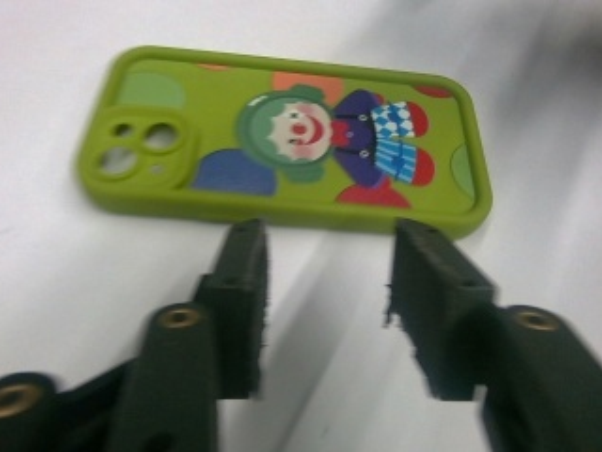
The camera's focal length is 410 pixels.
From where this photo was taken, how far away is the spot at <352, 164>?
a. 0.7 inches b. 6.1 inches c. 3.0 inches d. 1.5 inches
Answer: b
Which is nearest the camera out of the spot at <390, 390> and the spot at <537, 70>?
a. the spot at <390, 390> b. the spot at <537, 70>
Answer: a
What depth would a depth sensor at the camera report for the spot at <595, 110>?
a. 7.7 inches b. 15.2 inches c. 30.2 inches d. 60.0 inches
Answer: a
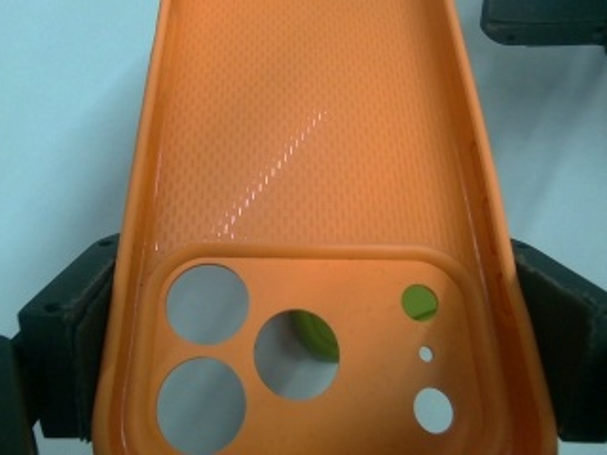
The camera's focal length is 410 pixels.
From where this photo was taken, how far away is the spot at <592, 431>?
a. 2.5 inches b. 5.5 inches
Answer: a
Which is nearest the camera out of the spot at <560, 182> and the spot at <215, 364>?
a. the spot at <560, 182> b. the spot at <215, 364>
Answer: b
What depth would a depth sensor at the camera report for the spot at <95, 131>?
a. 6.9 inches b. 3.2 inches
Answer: a
